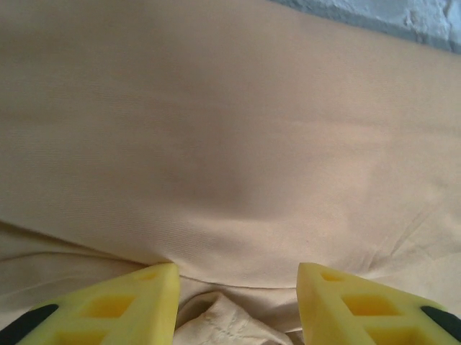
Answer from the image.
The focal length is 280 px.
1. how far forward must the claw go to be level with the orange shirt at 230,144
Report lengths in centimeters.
I'd say 2.9 cm.
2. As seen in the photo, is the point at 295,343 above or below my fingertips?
The point at 295,343 appears below the fingertips in the photo.
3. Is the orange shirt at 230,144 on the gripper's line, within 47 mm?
Yes
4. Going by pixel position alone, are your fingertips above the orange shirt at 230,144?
No.
